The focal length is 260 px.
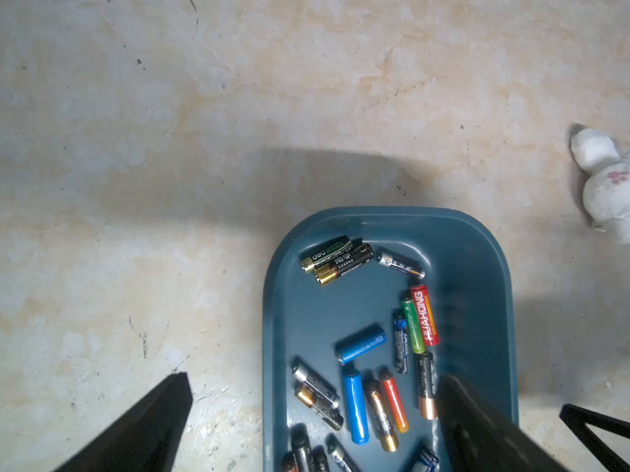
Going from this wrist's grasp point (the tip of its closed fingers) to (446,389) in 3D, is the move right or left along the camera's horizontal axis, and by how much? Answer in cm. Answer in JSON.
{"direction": "right", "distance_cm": 4.4}

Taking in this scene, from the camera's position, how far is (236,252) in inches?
8.07

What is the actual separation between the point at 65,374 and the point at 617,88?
585mm

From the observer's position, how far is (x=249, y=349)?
0.666ft

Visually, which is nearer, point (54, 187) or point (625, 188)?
point (54, 187)

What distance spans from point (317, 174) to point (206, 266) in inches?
4.36

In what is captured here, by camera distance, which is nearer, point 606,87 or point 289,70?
point 289,70

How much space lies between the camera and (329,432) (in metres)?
0.206

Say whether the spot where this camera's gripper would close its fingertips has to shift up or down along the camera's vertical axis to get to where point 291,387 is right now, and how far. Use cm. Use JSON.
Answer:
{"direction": "down", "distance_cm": 5.8}

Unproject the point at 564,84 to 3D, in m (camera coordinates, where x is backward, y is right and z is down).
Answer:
(-0.279, 0.272, -0.155)

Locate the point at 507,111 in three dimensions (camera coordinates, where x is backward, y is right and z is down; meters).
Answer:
(-0.262, 0.195, -0.118)

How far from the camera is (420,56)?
246 mm

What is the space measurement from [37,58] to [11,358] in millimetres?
191

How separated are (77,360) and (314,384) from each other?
0.164 metres

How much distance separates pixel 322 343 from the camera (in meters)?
0.210

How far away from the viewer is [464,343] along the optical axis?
208 mm

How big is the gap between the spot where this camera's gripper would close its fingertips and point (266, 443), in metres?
0.078

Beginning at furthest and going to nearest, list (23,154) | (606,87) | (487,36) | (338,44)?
(606,87) → (487,36) → (338,44) → (23,154)

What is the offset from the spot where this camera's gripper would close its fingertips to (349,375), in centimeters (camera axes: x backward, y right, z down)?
(-11.2, 2.4, 5.2)

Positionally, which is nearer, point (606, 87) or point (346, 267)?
point (346, 267)

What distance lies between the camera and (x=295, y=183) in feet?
0.711

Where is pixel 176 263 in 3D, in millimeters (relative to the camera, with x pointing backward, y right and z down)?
(-197, -102, 19)

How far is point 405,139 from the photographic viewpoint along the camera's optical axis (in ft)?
0.782

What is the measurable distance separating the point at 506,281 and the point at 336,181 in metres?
0.141

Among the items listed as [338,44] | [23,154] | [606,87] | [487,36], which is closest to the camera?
[23,154]

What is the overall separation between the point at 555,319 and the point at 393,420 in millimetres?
192

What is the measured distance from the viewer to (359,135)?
230 millimetres
